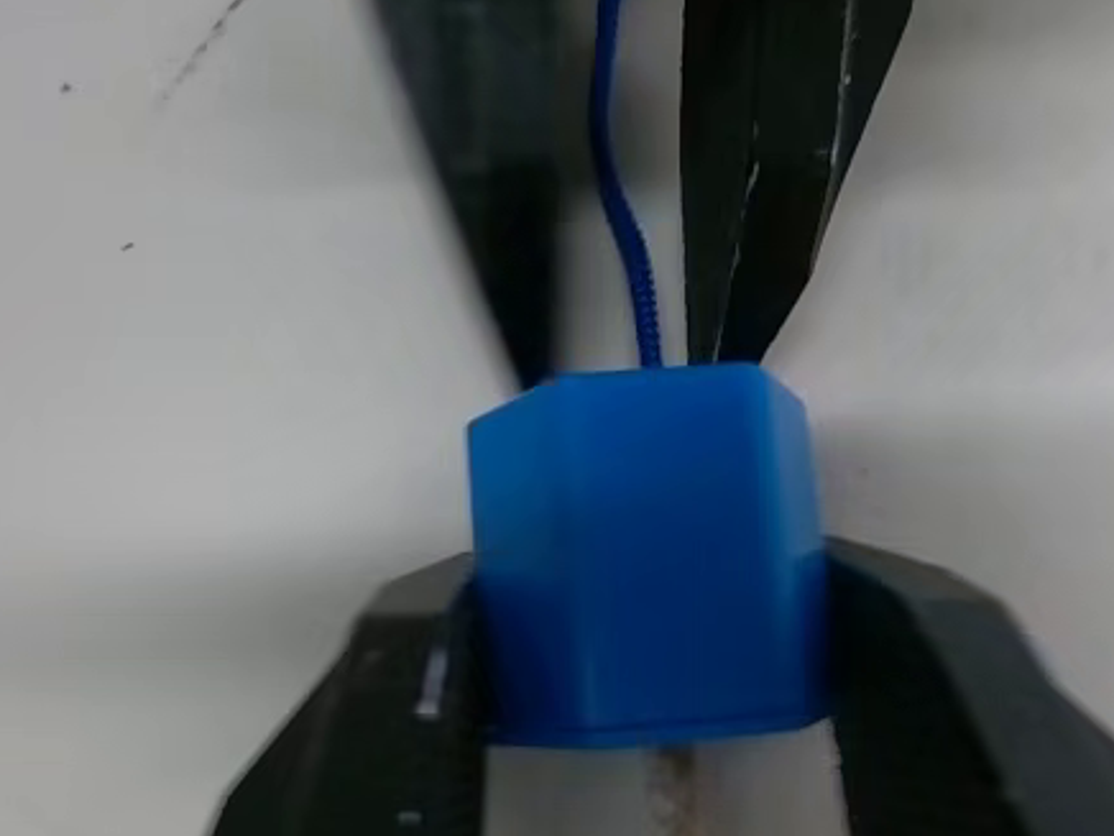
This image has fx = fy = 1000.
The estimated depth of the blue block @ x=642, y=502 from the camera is 8.1 cm.
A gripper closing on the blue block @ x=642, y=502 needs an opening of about 3.0 cm.
